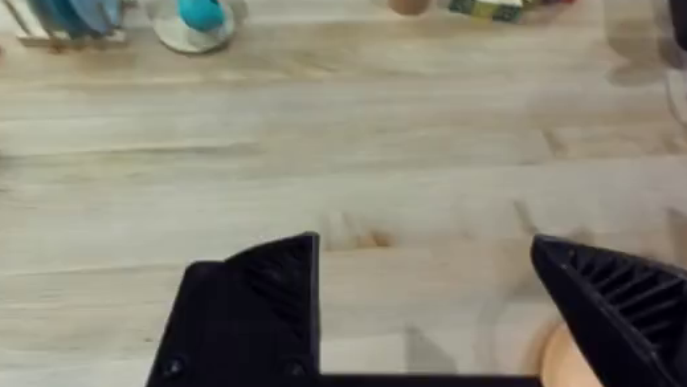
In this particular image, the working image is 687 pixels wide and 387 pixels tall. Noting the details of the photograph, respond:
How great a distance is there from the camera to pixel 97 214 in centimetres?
50.2

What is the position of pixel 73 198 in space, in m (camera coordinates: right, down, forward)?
(-0.292, 0.005, 0.507)

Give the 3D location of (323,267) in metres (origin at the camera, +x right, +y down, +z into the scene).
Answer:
(-0.021, 0.077, 0.503)

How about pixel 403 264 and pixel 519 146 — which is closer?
pixel 403 264

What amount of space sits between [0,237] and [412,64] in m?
0.513

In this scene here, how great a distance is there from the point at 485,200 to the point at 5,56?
60.1 centimetres

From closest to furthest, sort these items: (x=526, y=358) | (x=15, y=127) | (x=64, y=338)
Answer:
(x=64, y=338) → (x=526, y=358) → (x=15, y=127)

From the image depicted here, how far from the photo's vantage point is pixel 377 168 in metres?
0.560

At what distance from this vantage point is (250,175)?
53.9cm

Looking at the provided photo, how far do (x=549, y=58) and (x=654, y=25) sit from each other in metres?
0.175

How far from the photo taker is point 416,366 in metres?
0.473

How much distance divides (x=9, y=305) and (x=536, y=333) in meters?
0.527

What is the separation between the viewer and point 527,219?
55.3cm

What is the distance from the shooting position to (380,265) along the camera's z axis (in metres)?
0.511

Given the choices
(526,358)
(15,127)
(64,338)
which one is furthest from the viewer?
(15,127)

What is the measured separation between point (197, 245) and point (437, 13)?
1.457ft

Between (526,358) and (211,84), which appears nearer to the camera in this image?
(526,358)

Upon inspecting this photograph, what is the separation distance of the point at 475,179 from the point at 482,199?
0.083 ft

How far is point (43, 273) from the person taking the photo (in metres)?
0.471

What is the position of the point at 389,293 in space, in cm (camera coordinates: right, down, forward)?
(4.8, 10.4, 50.0)

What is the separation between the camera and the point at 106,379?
43.7cm

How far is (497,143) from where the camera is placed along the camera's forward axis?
591 mm
